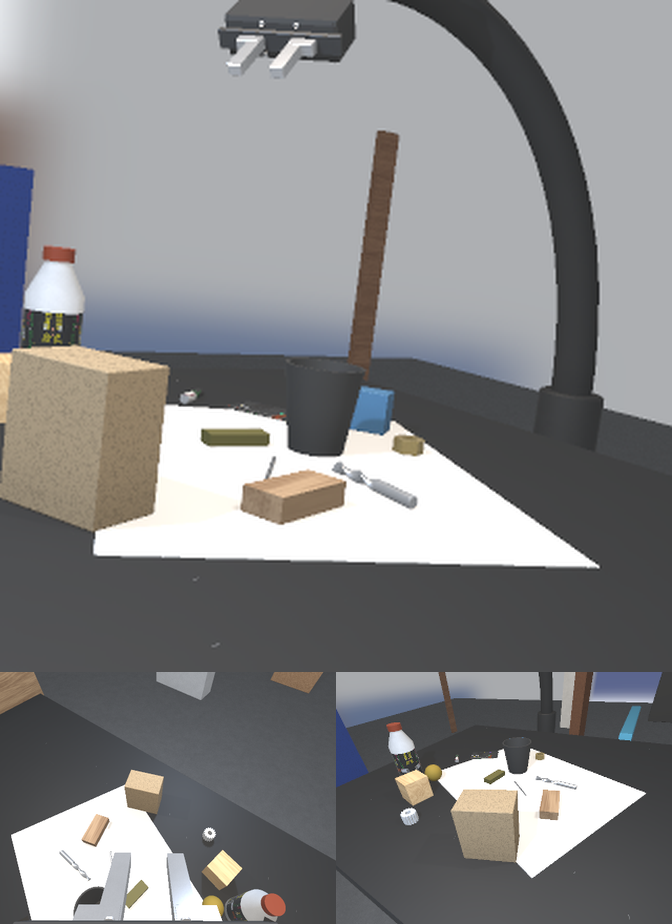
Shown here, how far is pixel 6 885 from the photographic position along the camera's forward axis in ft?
1.385

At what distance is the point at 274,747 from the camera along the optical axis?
1.710m

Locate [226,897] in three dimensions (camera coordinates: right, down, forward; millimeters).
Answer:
(127, 216, 453)

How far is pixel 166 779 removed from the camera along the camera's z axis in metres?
0.614

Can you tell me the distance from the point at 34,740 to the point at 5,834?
1.105 ft

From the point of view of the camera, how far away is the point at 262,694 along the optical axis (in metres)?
2.122

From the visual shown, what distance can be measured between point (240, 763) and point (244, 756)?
85 mm

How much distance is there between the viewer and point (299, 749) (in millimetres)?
1718

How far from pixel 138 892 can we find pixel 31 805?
0.367 metres

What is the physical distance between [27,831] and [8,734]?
393 mm

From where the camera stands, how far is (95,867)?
45.9 cm

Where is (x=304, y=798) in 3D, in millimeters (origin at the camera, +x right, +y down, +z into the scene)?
(921, 4, 1452)

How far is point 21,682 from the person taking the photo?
2.376 ft

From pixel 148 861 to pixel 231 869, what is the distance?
18.1 centimetres

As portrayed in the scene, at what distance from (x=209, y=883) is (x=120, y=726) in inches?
61.25

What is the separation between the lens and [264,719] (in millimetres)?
1897

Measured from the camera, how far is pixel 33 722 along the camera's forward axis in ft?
2.307

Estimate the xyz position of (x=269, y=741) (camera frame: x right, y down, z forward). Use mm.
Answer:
(830, -461, 1742)
